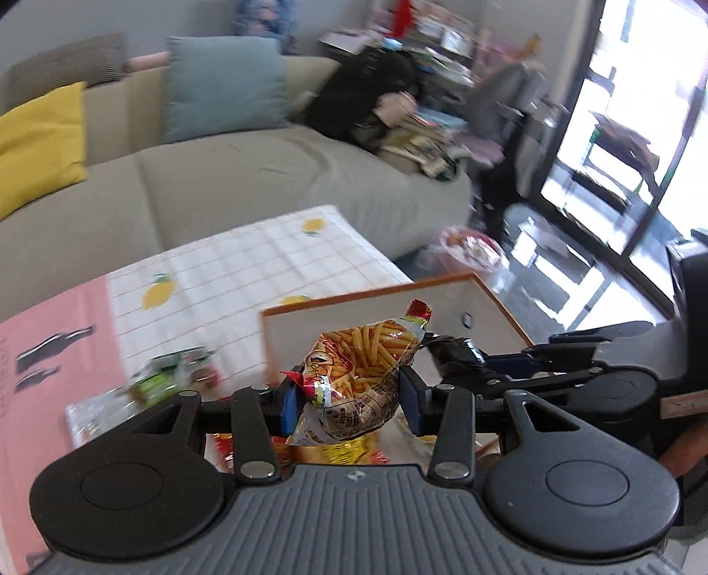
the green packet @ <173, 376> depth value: 34.3cm
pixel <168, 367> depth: 35.0cm
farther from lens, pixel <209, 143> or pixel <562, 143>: Pixel <562, 143>
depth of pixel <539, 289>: 166.6cm
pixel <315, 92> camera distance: 108.3cm
